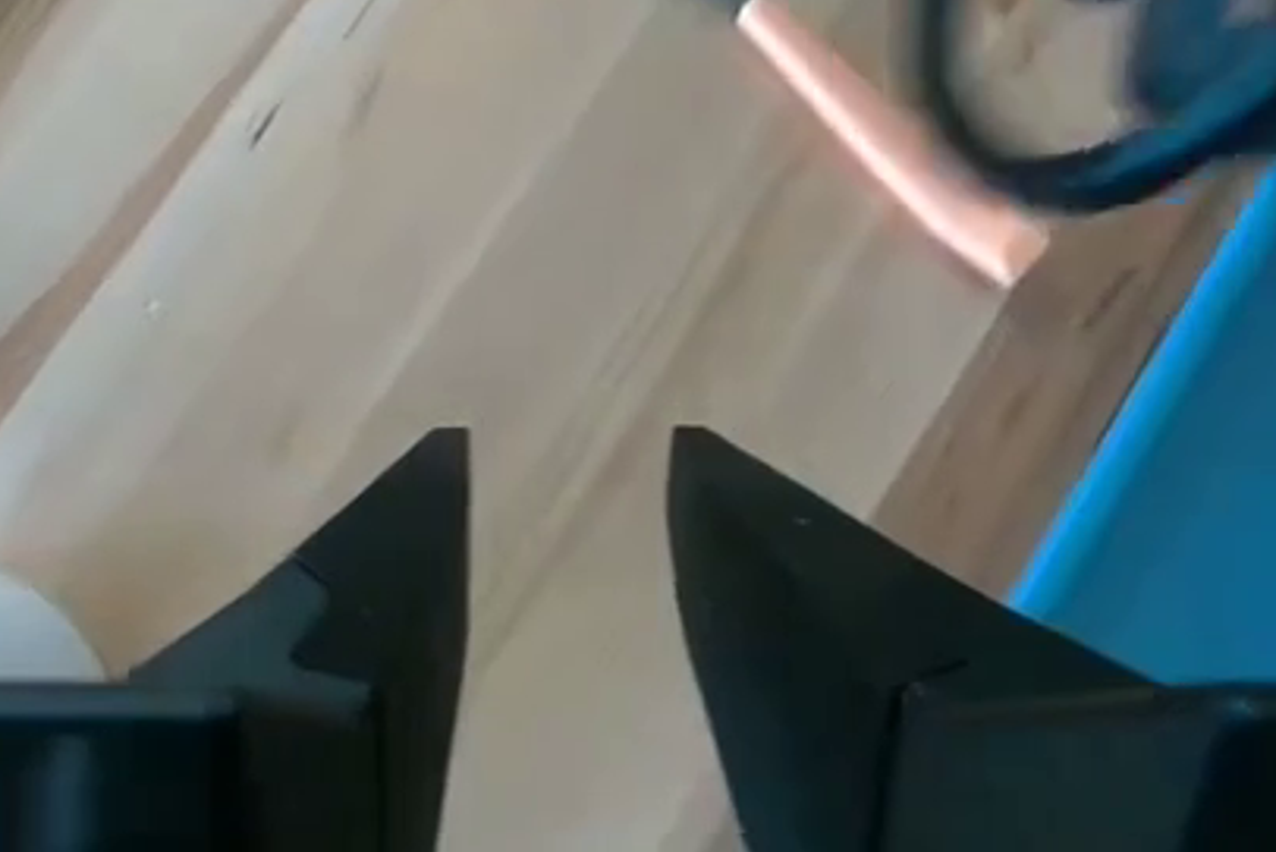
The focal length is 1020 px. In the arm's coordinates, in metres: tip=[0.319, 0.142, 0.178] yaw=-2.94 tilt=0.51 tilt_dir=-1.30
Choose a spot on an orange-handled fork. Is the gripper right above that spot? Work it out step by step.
Orange-handled fork: pixel (781, 39)
Spot straight below the gripper: (548, 474)
Gap right in the image ~ 0.071 m
Gap up in the image ~ 0.129 m
Image right, in the arm's axes = (cos(yaw), sin(yaw)) = (cos(-2.94), sin(-2.94)) = (-0.980, -0.200)
Image up, in the arm's axes = (-sin(yaw), cos(yaw)) = (0.200, -0.980)
Move = gap right * image right + gap up * image up = 0.071 * (-0.980, -0.200) + 0.129 * (0.200, -0.980) = (-0.044, -0.141) m
Target = tip + move = (0.319, 0.142) + (-0.044, -0.141) = (0.275, 0.001) m
Length of the move = sqrt((-0.044)**2 + (-0.141)**2) = 0.148 m
Lined up (within 0.02 m)? 0.148 >= 0.02, so no
